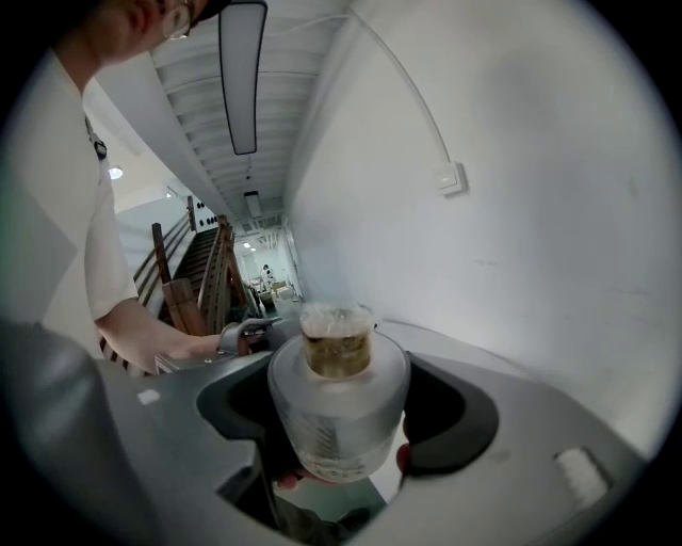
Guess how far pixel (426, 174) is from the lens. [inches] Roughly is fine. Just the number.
19
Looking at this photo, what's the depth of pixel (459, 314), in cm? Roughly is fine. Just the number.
50
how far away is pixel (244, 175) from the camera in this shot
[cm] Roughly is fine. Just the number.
201
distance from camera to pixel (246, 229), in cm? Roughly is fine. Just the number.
437
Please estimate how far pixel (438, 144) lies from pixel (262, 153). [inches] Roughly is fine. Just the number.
83
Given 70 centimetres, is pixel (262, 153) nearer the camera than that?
No
